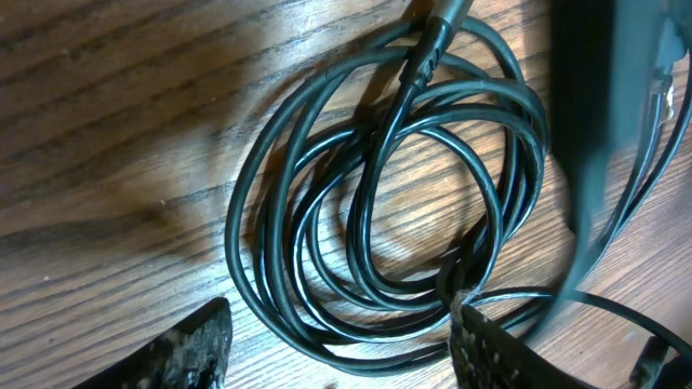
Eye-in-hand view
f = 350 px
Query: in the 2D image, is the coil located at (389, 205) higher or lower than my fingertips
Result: Higher
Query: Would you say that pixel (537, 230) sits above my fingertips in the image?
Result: Yes
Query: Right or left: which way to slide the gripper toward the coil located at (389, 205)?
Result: Right
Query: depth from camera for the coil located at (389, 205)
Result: 12.2 centimetres
